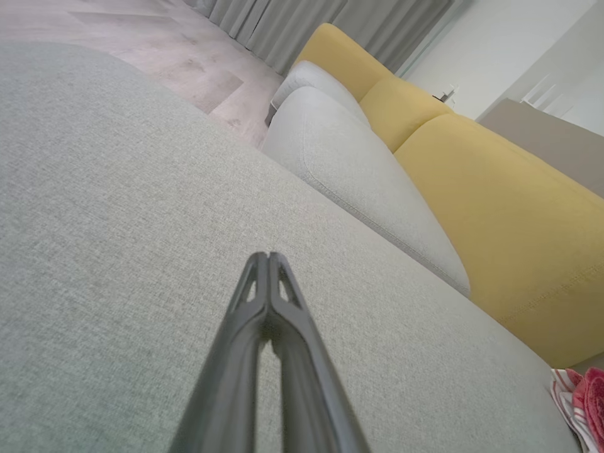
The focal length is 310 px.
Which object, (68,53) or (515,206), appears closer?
(68,53)

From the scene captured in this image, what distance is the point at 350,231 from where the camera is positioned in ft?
1.301

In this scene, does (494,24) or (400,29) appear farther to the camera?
(400,29)

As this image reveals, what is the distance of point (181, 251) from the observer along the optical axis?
0.618ft

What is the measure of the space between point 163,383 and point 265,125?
71.35 inches

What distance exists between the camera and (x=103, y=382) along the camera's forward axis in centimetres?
11.7

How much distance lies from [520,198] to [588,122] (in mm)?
1084

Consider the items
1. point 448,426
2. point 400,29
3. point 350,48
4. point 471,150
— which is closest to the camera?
point 448,426

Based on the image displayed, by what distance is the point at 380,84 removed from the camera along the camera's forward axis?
2549mm

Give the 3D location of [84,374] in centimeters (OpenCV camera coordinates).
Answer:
(-9.0, 6.2, 11.4)

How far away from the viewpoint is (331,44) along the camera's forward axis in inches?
106.67

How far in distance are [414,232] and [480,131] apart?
2.735 ft

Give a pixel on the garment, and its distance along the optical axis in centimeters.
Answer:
(593, 409), 40.0 centimeters

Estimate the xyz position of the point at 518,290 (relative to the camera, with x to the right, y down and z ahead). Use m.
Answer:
(0.503, 0.151, 0.756)

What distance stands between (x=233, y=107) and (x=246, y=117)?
0.088 m

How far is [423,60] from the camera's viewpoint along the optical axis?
300.8 cm

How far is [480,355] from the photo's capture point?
1.195 ft

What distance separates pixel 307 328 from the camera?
7.3 centimetres
